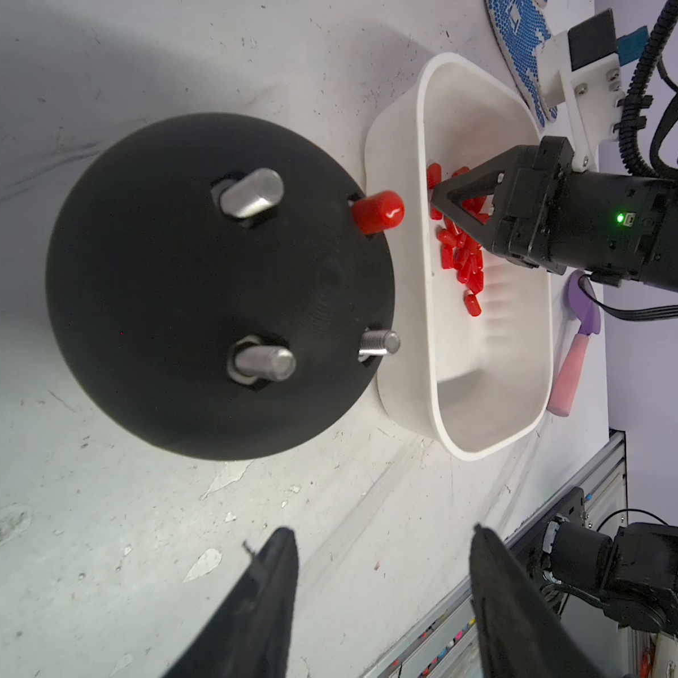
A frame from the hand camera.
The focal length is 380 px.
### The pink handle, relative to the gripper: left side or right side?
right

